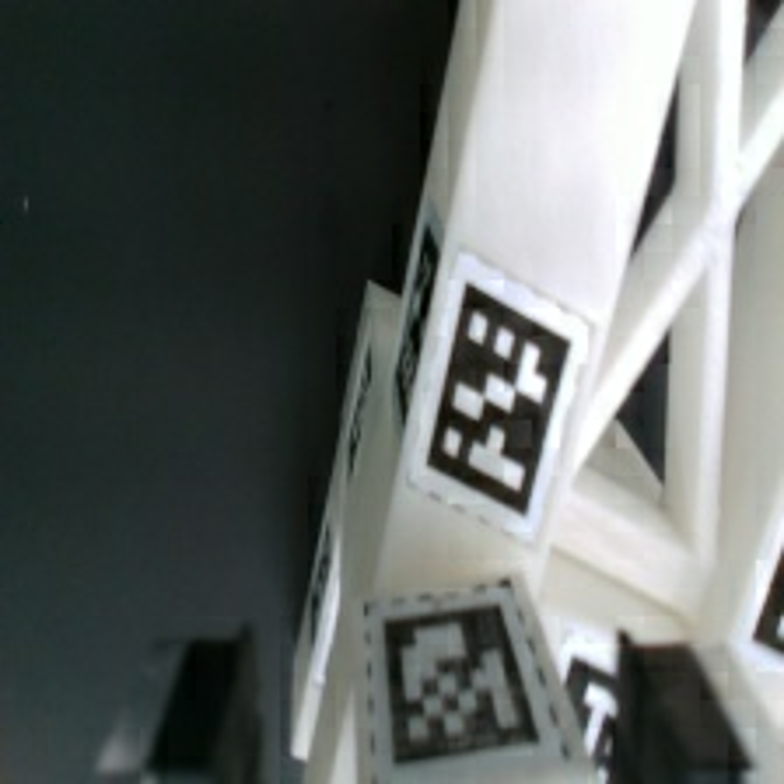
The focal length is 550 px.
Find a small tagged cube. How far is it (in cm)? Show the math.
Position in the image: (460, 684)
Endpoints: (364, 686), (553, 682)
Size in the image = sqrt((553 - 364)^2 + (686 - 682)^2) = 189 px
True size ≈ 2.9 cm
Distance from the camera = focal length * true size / size in the image = 550 * 2.9 / 189 = 8.4 cm
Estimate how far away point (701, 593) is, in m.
0.122
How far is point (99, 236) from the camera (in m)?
0.182
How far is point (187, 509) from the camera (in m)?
0.202
